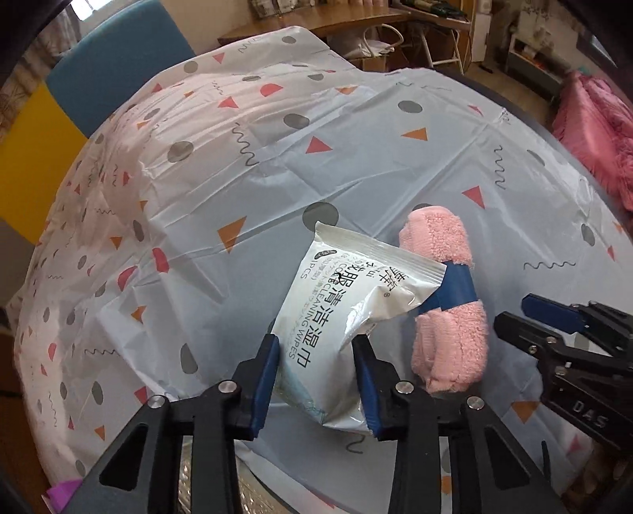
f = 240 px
(1) Camera distance of the spot at pixel (260,333)? Roughly is fine.
Solution: Looks like 186 millimetres.
(2) How far is it from the spot at pixel (417,179) over to the spot at pixel (332,275)? Roughly is fine.
Solution: Looks like 152 millimetres.
(3) Please tell me the depth of the spot at pixel (215,200) as seen from the camera. Roughly is fine.
Solution: Roughly 212 millimetres.
(4) Find the depth of the spot at pixel (269,130). Roughly is fine.
Solution: About 237 millimetres from the camera.
